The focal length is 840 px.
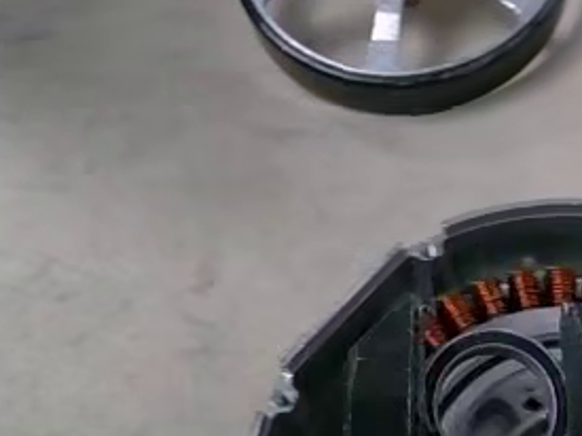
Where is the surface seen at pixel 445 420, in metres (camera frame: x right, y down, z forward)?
(0.019, 0.025, 0.101)

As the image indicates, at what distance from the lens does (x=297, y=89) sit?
192mm

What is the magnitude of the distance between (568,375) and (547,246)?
0.04m

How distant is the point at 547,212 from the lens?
0.12 m

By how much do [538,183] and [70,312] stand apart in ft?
0.32

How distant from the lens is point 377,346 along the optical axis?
0.09 metres

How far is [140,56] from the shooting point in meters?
0.21

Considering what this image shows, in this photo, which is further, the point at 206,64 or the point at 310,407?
the point at 206,64

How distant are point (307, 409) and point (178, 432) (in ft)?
0.13

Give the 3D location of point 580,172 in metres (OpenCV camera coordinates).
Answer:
(0.059, -0.009, 0.165)

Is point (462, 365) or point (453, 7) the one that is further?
point (453, 7)

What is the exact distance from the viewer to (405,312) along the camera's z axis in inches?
3.72

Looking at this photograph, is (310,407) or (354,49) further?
(354,49)

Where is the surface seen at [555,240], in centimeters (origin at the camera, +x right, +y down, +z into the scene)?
(4.1, 0.3, 12.5)

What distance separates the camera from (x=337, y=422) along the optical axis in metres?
0.08

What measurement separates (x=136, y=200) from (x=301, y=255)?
0.04 meters

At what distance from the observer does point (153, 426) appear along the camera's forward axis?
0.15 meters

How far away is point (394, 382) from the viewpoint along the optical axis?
0.269 feet

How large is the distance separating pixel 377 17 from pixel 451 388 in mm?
97

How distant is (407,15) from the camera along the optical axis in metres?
0.19

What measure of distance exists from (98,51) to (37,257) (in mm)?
58
